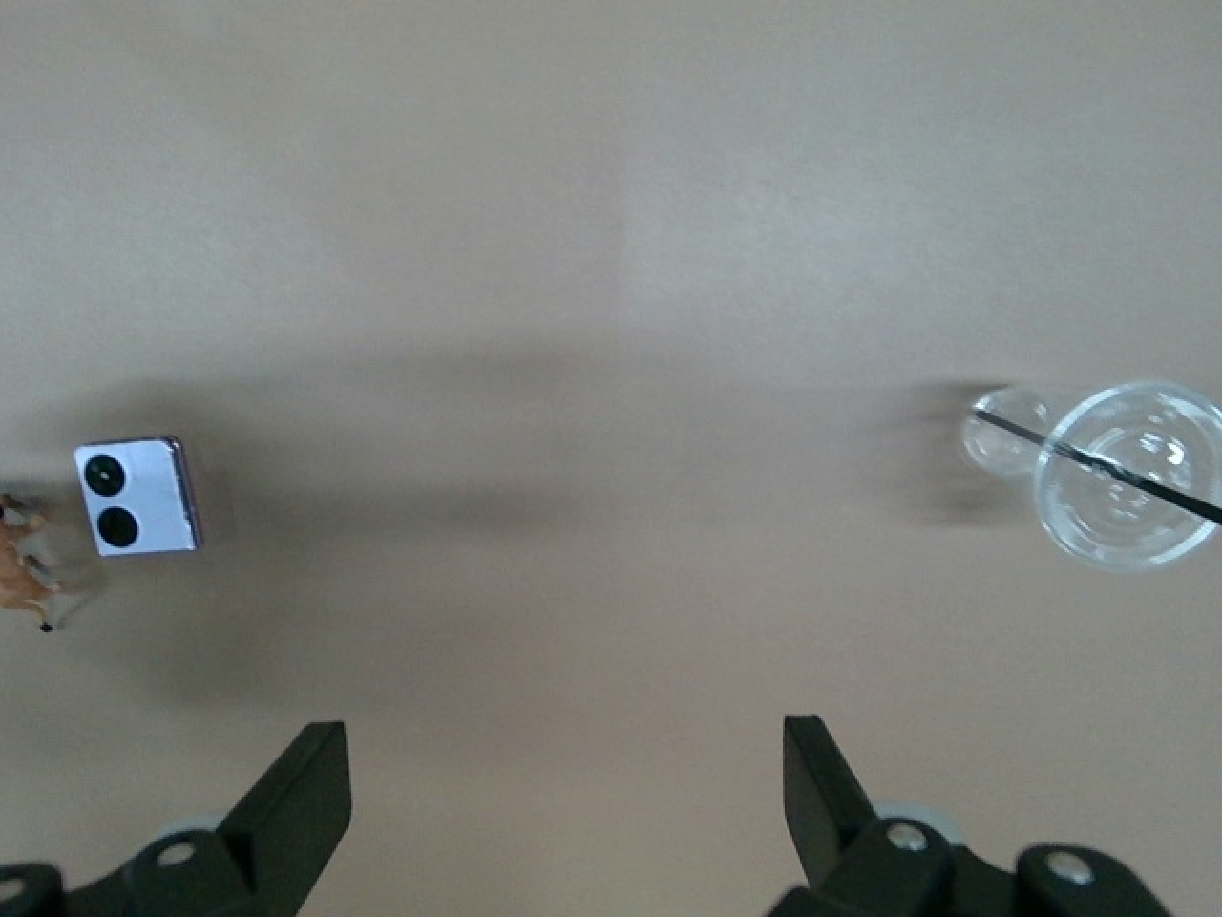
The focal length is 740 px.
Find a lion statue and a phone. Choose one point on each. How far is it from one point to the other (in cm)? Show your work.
Lion statue: at (12, 591), depth ~ 55.0 cm
Phone: at (136, 497), depth ~ 53.6 cm
Gap in the image plane ~ 12.5 cm
Depth gap = 55.0 - 53.6 = 1.4 cm
Distance = sqrt(gap in the image plane**2 + depth gap**2) = sqrt(12.5**2 + 1.4**2) = 12.6 cm
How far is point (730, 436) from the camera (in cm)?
51.7
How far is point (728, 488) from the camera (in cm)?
52.5
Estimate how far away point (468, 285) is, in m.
0.506
